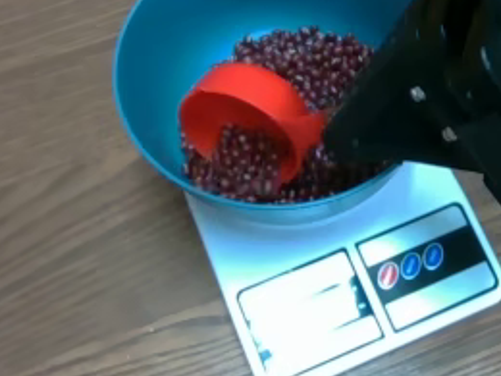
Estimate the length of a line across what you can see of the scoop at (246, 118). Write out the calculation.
True size ~ 5.9 cm
Opposite edges: (192, 91), (309, 149)
Size in the image = sqrt((309 - 192)**2 + (149 - 91)**2) = 131 px
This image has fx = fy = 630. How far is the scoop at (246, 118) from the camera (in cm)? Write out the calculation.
Depth = focal length * true size / size in the image = 630 * 5.9 / 131 = 28.4 cm
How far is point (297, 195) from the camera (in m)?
0.338
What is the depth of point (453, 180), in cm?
37.7
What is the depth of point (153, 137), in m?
0.326
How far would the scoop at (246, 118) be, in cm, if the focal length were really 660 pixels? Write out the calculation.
Depth = focal length * true size / size in the image = 660 * 5.9 / 131 = 29.7 cm
